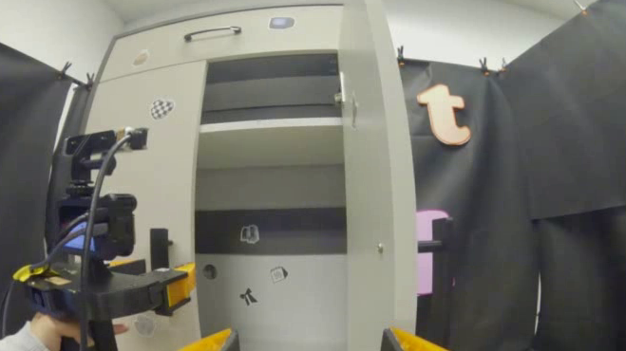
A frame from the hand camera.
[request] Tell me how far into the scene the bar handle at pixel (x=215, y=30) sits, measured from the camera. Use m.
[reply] 0.529 meters.
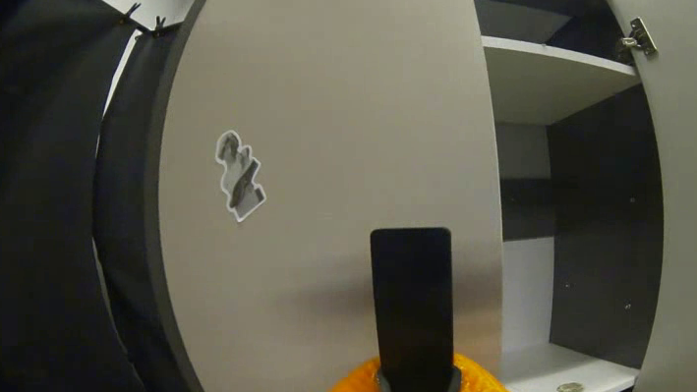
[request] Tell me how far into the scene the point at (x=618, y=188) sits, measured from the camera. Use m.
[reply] 0.292 meters.
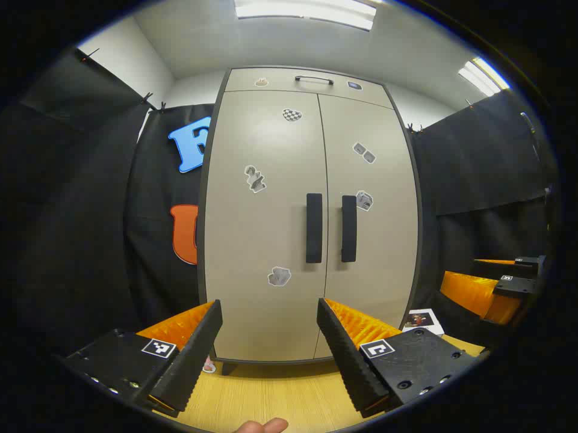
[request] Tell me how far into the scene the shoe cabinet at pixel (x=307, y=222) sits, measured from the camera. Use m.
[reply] 0.341 meters.
